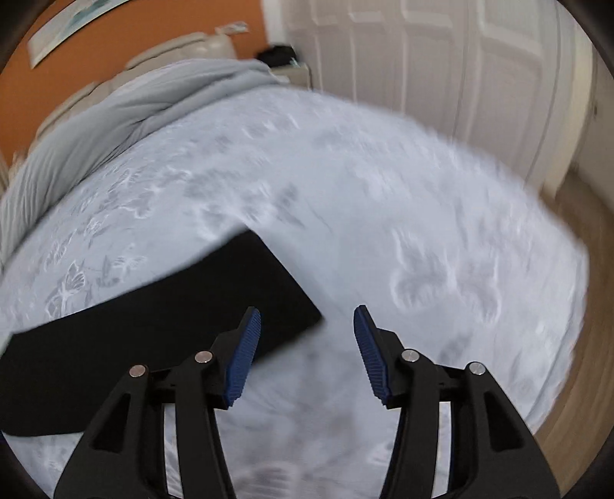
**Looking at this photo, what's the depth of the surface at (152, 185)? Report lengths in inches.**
15.6 inches

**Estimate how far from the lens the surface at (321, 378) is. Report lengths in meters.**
0.161 meters

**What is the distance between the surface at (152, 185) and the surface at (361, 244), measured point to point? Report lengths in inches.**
16.6 inches

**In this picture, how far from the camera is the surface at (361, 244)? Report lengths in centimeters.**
23.8 centimeters

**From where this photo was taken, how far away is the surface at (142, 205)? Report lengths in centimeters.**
35.3 centimeters

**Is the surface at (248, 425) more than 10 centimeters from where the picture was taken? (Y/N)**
Y

